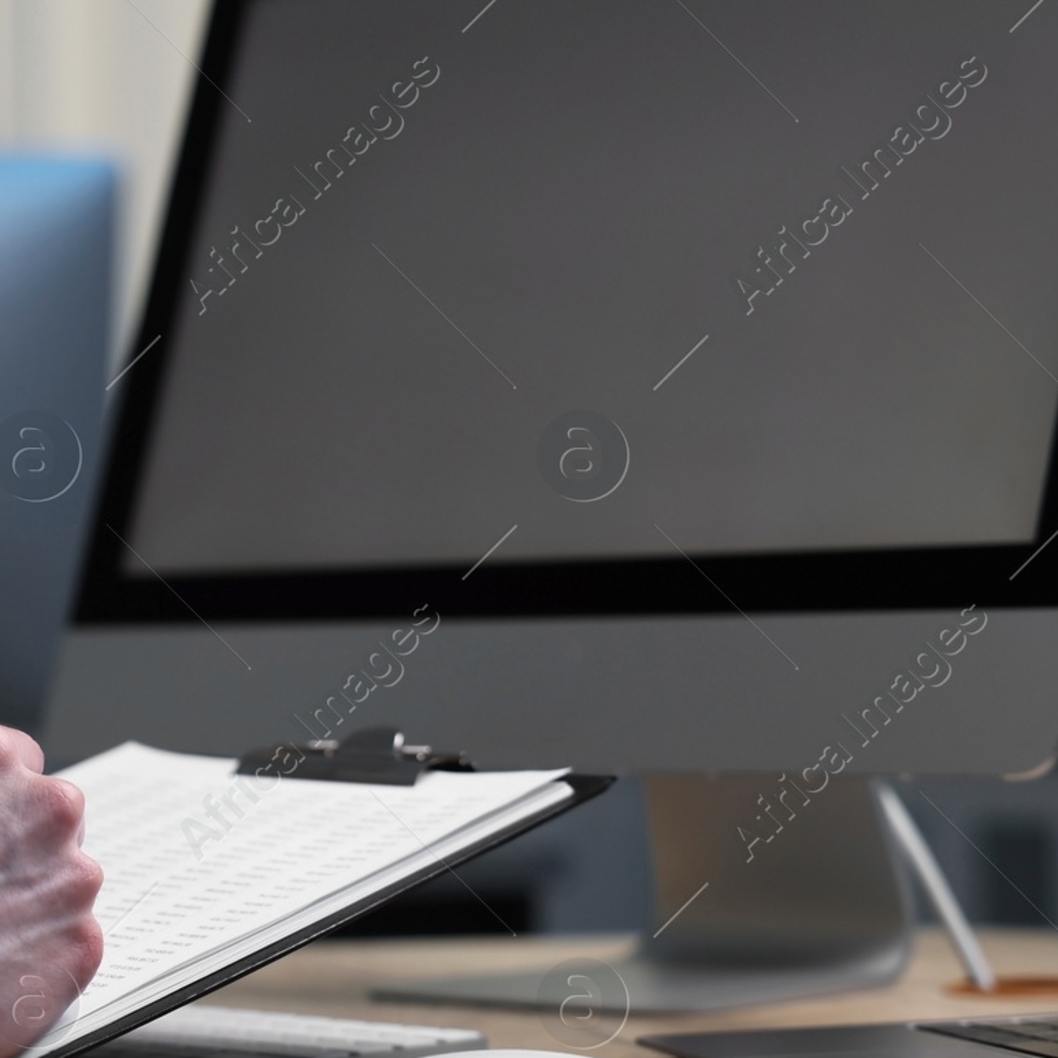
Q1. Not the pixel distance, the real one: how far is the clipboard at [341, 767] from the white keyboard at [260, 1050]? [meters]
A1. 0.12 m

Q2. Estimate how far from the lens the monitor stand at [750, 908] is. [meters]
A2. 1.35 m

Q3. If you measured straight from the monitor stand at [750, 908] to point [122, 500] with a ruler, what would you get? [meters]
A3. 0.37 m

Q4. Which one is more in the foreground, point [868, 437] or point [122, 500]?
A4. Point [868, 437]

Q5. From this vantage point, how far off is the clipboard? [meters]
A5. 1.12 m

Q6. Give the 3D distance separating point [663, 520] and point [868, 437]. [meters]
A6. 0.10 m

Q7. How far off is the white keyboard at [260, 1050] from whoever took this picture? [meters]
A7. 1.06 m

